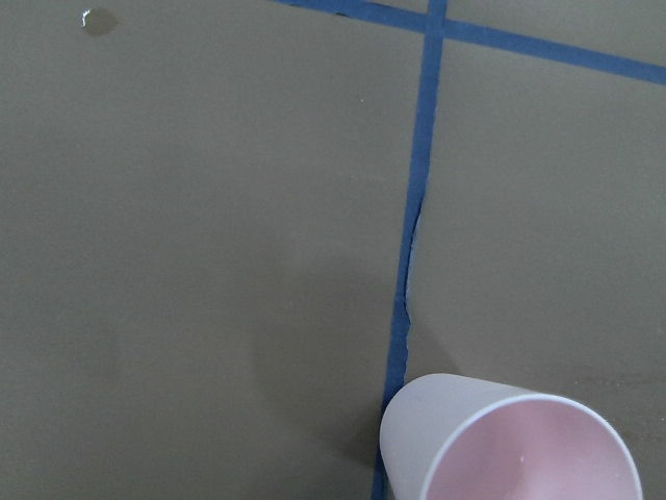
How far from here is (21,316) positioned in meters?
0.21

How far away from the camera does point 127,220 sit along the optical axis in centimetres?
21.7

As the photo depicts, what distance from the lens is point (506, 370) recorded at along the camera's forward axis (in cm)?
24.2

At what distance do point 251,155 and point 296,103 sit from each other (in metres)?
0.03

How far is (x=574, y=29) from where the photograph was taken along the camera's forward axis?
0.26 meters

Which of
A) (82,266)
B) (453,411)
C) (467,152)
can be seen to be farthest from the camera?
(467,152)

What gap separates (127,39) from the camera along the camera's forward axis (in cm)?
22.0

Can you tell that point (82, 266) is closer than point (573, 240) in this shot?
Yes

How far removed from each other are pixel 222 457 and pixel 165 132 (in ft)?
0.49

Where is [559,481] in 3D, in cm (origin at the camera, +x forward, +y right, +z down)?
(20.7, 9.7, 9.8)

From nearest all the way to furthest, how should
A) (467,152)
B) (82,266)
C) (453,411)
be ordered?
(453,411) → (82,266) → (467,152)

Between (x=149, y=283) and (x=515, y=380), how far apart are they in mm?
183

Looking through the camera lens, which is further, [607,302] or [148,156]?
[607,302]

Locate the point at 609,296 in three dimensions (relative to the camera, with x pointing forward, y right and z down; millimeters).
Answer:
(253, 144, 23)

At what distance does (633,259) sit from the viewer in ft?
0.84

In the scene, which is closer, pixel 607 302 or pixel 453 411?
pixel 453 411

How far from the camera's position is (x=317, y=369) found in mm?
228

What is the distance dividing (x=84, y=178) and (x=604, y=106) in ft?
0.86

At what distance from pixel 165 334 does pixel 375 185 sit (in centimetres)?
11.9

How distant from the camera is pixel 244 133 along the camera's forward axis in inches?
8.92

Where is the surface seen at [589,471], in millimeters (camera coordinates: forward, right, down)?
(197, 105, 89)

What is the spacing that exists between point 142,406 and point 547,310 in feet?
0.66

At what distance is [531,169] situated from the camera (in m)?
0.25
